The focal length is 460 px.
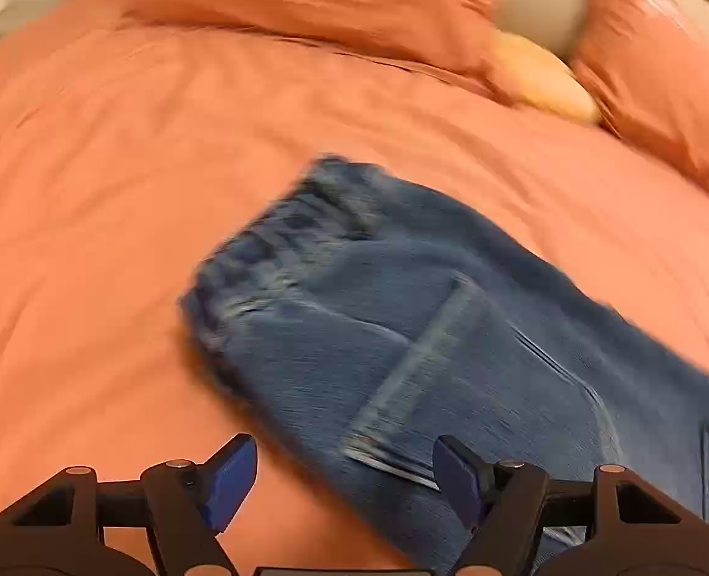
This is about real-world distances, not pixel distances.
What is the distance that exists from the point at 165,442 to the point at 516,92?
0.664m

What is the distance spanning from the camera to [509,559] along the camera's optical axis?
0.200ft

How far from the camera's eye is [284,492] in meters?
0.183

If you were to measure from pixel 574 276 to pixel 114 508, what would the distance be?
0.364 m

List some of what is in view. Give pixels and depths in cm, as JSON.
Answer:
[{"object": "yellow cushion", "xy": [546, 75], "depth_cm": 65.6}, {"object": "orange bed", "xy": [33, 229], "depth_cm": 24.3}]

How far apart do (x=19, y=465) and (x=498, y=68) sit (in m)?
0.733

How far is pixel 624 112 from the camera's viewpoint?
0.668 meters

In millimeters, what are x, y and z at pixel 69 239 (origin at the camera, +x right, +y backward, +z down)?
(-176, -246, -34)

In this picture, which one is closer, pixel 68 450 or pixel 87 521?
pixel 87 521

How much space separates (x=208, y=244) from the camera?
272 millimetres

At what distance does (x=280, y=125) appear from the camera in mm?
395

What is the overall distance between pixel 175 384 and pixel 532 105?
654mm

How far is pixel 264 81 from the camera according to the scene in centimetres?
46.1

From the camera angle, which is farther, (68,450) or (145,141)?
(145,141)

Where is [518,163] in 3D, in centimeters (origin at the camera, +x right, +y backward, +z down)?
(17.4, -45.9, -13.5)

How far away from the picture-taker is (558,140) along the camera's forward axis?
0.558m

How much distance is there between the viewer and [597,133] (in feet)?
2.086

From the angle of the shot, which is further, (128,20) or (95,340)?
(128,20)
